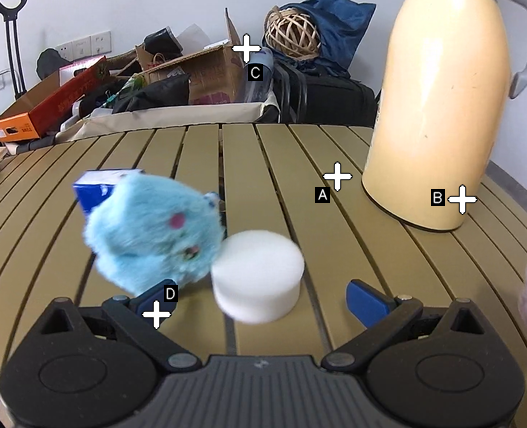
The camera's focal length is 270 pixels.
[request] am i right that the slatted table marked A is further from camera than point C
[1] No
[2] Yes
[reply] 1
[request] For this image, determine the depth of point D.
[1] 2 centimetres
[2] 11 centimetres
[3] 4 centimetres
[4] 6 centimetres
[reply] 2
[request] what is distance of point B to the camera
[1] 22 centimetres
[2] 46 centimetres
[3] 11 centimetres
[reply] 1
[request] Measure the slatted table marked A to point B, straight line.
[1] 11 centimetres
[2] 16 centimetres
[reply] 2
